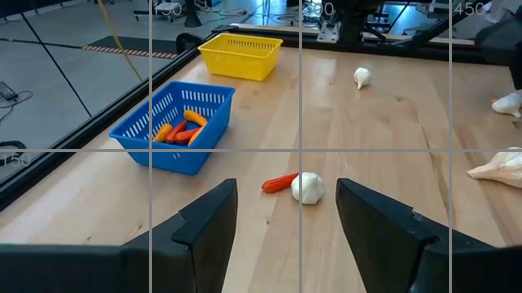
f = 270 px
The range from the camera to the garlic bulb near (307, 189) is 29.2 centimeters.
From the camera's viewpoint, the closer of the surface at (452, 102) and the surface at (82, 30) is the surface at (452, 102).
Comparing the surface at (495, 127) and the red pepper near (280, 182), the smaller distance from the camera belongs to the red pepper near (280, 182).
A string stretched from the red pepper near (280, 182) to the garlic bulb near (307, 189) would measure 3.8 centimeters.
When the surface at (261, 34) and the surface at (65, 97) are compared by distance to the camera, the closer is the surface at (261, 34).
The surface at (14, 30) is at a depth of 364.5 centimeters.
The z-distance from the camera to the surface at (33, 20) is 401.4 centimeters.
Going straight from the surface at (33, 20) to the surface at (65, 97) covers 299.2 centimeters.
